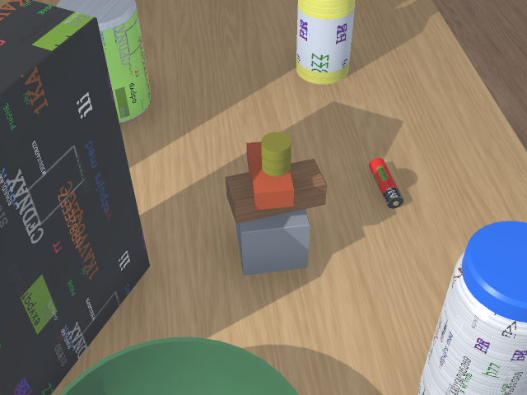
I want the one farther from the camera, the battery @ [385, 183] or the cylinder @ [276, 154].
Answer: battery
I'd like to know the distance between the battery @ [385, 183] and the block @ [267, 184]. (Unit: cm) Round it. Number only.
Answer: 15
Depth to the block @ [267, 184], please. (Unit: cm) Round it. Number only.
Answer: 46
